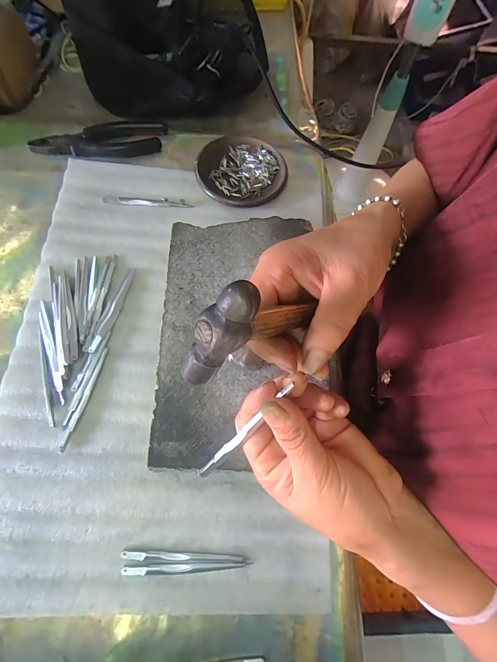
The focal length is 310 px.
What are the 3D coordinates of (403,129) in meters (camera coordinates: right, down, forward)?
(0.600, -0.783, 1.200)

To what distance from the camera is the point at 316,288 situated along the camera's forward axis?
183 millimetres

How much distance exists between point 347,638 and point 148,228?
449 millimetres

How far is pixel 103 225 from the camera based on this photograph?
37.1 centimetres

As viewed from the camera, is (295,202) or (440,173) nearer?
(440,173)

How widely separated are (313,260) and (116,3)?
0.447m

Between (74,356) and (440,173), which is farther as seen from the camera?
(74,356)

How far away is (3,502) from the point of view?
0.272m

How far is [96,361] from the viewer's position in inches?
12.31

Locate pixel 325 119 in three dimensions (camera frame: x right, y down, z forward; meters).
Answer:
(0.282, -0.780, 1.141)

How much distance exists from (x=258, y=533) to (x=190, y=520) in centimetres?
6.3

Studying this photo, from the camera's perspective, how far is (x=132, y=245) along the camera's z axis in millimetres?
365

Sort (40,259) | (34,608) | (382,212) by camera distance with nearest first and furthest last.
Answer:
(382,212)
(34,608)
(40,259)

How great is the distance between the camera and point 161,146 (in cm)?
41.2

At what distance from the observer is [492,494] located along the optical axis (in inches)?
6.70

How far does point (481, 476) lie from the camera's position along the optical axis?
0.584ft

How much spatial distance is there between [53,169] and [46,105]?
140mm

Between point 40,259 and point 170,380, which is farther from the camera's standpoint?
point 40,259

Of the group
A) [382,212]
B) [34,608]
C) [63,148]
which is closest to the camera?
[382,212]

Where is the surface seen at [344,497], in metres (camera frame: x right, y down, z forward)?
(0.054, 0.094, 0.175)

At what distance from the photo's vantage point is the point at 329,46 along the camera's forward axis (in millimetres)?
1082

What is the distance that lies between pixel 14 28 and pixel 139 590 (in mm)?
687

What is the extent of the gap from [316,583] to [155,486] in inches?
6.49
